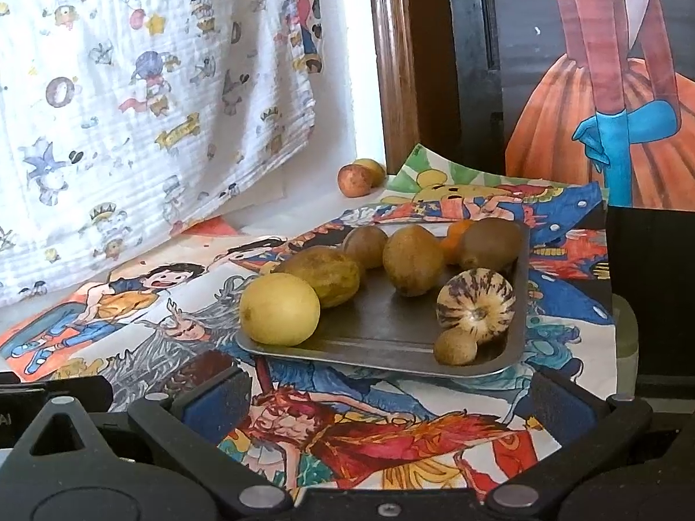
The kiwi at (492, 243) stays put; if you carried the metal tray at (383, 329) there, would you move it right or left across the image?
right
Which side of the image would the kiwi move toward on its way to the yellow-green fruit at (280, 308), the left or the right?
left
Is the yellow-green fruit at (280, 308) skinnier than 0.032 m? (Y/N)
N.
